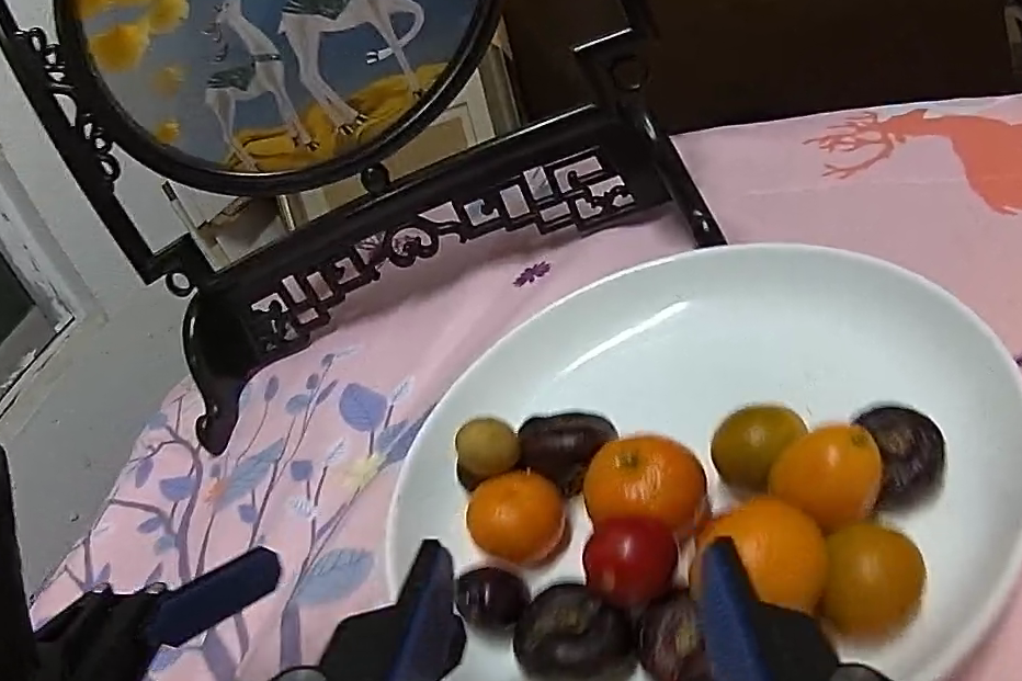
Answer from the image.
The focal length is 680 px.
Suppose the orange near column 831, row 474 gets bumped leftward in the photo. Does that move it toward the centre? Answer: Yes
Suppose the robot is aiming for the orange near column 831, row 474 but is positioned above the red tomato near column 631, row 553 by mistake. To fix this, should it move right or left? Answer: Right
